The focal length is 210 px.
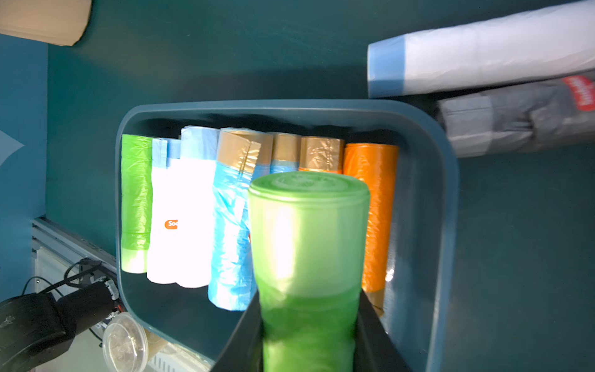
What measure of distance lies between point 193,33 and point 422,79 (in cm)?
29.6

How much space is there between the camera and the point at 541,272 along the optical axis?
183 millimetres

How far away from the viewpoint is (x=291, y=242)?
63 mm

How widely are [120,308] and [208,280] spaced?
0.960 feet

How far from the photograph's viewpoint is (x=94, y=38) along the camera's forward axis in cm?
36.1

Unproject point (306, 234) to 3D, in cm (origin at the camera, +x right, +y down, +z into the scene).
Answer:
(0.3, 1.3, 6.2)

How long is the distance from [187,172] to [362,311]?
188 mm

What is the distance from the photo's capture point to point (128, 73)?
33.8 centimetres

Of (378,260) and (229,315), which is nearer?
(378,260)

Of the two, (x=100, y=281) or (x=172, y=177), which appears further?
(x=100, y=281)

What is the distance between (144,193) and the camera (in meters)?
0.23

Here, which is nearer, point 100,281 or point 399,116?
point 399,116

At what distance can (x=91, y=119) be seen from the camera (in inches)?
15.10

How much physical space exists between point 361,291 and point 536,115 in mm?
170

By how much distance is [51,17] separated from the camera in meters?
0.33

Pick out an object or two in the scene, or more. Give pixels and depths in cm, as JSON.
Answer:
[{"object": "grey roll", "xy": [517, 118], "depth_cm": 14.4}, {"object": "storage box", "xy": [442, 193], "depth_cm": 14.4}, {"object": "white roll", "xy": [485, 60], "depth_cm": 15.3}]

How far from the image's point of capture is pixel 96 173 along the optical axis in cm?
39.1

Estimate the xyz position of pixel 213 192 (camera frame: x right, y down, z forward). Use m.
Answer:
(-0.074, 0.005, 0.187)
